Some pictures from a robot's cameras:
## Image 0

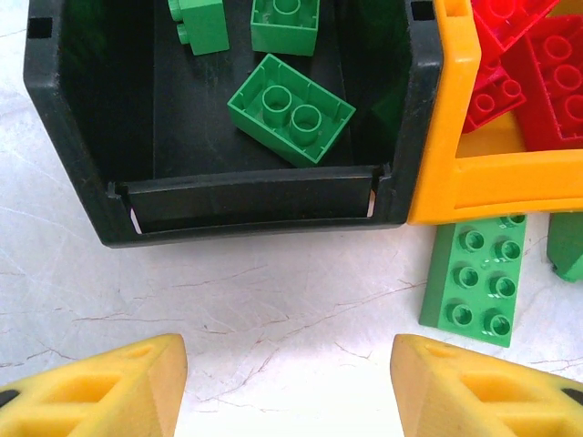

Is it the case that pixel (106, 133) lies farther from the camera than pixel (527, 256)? no
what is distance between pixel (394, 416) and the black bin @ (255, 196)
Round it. 11 centimeters
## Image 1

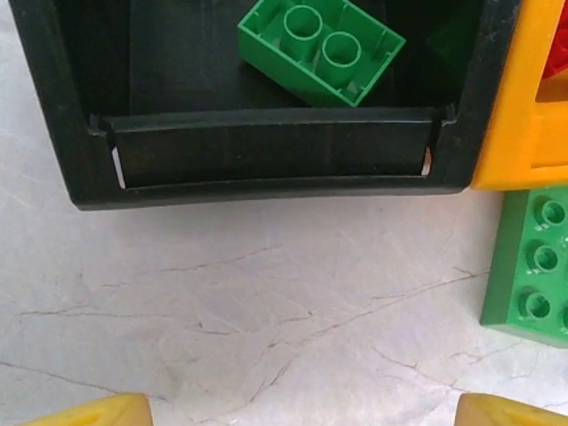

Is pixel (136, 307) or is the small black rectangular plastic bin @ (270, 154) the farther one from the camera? pixel (136, 307)
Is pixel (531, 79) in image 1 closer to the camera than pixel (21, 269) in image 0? yes
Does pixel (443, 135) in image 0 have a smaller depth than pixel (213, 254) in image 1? yes
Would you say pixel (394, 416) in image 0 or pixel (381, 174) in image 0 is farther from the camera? pixel (394, 416) in image 0
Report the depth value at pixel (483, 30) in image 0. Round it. 14 centimeters
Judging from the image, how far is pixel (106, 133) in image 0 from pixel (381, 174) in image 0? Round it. 10 centimeters
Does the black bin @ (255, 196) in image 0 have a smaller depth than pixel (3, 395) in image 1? yes
